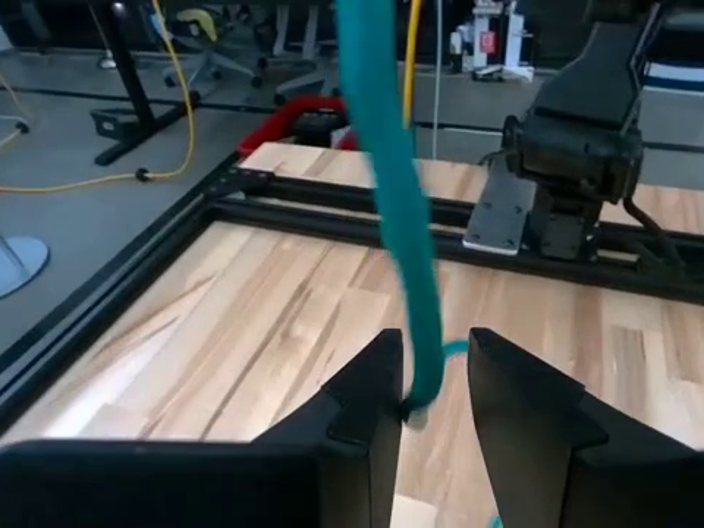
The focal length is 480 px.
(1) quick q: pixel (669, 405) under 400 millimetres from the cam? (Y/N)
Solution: Y
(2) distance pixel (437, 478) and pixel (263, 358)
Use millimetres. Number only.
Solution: 165
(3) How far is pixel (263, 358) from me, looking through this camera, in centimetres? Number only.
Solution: 38.5
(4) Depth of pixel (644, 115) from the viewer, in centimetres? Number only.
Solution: 229.6
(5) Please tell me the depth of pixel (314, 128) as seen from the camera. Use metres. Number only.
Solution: 2.180
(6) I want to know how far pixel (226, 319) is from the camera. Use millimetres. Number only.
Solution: 423
